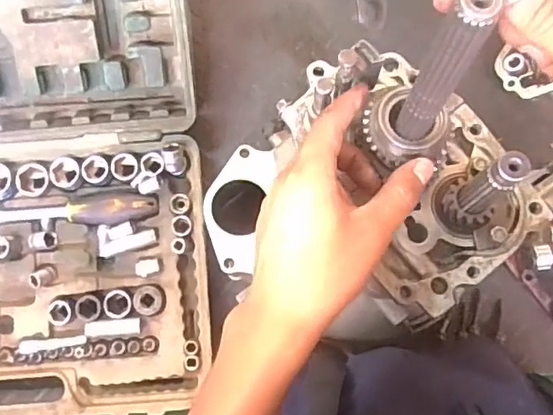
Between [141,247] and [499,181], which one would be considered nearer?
[499,181]

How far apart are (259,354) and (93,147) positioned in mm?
451

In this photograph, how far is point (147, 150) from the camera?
0.66 m

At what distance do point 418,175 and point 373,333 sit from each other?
260 mm

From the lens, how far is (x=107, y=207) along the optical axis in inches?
25.54

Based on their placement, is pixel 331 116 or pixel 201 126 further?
pixel 201 126

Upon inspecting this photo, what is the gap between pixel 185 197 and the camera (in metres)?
0.66

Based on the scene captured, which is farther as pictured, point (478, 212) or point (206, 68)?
point (206, 68)

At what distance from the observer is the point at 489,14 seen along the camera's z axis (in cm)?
20.9

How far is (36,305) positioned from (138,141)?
0.23 m

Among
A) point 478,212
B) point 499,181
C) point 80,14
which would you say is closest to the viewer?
point 499,181

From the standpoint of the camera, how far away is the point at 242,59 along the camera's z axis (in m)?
0.71

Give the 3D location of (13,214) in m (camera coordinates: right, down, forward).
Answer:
(-0.324, 0.008, 0.664)

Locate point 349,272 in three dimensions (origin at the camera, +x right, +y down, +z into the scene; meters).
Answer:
(0.040, 0.036, 0.301)

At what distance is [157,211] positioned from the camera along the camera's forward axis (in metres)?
0.66

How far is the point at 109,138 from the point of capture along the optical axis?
2.160 ft

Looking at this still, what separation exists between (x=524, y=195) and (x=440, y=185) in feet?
0.19

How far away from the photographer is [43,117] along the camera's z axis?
0.67 metres

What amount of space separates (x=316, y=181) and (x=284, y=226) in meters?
0.03

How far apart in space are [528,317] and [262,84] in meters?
0.44

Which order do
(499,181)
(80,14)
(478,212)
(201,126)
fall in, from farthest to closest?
1. (201,126)
2. (80,14)
3. (478,212)
4. (499,181)

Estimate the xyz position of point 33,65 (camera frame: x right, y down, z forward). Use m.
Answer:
(-0.285, -0.167, 0.630)

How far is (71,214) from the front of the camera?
65.2cm
